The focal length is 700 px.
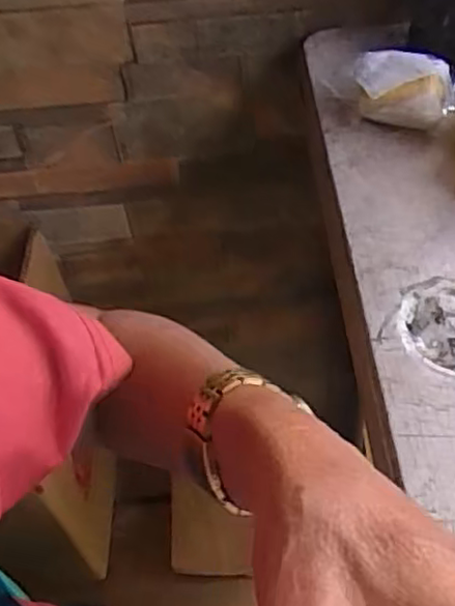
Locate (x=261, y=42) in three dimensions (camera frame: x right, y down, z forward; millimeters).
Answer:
(34, -243, 694)

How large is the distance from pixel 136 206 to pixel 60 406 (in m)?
0.543

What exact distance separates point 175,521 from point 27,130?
1.585 ft

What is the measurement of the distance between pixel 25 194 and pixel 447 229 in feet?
1.699

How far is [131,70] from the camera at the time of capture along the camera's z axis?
0.717 meters

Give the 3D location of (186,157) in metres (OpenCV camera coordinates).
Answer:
(-0.042, -0.153, 0.778)

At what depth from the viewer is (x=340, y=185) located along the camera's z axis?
0.497m

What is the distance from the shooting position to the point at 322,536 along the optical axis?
0.172 meters

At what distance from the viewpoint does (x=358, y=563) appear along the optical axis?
165 millimetres

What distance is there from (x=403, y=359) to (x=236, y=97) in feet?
1.423

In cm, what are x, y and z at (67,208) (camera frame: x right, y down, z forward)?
(-17.8, -10.3, 82.5)

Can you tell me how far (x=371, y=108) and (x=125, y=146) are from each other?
321 mm

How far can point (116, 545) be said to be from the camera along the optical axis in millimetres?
879

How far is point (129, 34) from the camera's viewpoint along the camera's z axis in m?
0.695

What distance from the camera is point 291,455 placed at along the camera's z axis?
0.651ft

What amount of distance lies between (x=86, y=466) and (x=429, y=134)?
51.2cm

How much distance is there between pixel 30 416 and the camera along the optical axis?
0.284 metres

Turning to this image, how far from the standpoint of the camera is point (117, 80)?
72.7 centimetres
